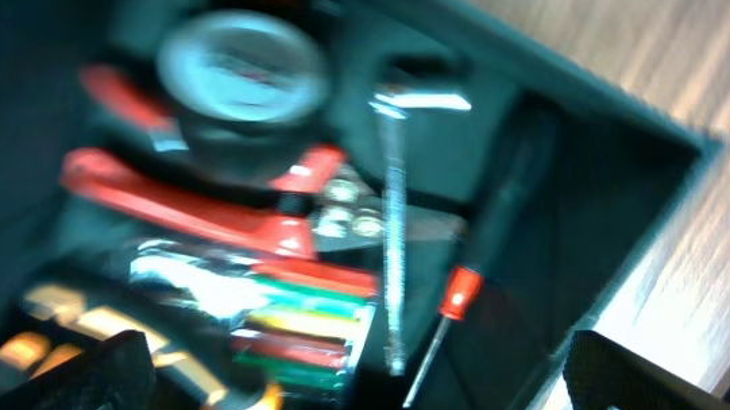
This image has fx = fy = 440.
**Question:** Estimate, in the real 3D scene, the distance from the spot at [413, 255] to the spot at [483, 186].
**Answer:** It's about 1.7 in.

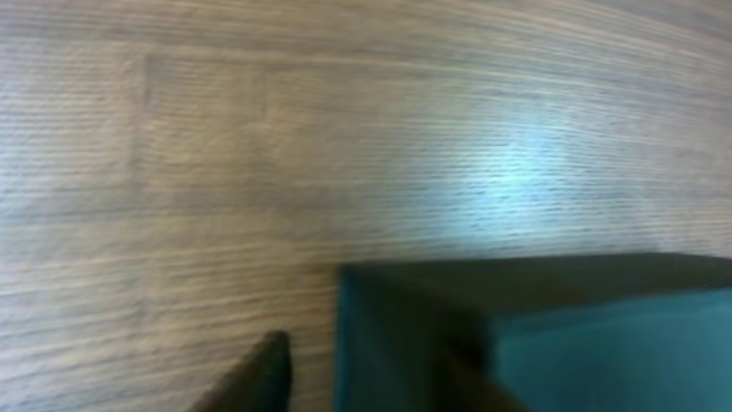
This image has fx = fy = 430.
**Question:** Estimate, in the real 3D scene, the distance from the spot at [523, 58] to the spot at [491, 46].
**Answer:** It's about 0.8 in.

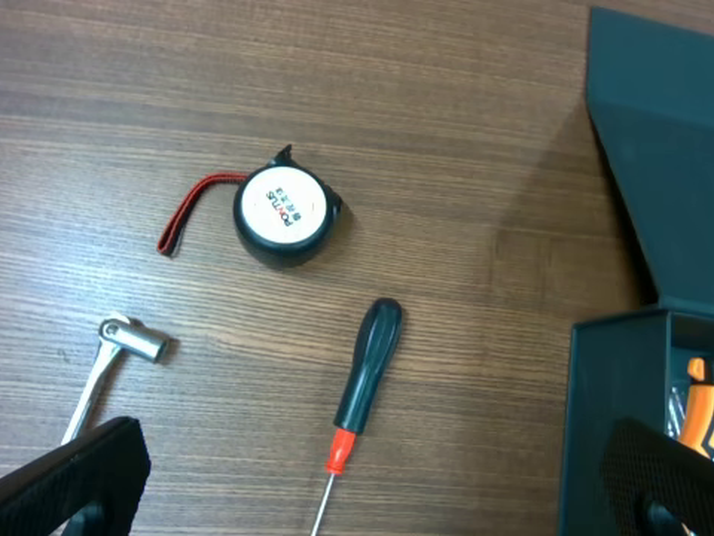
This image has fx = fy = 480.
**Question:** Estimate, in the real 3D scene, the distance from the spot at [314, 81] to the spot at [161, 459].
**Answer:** It's about 9.6 in.

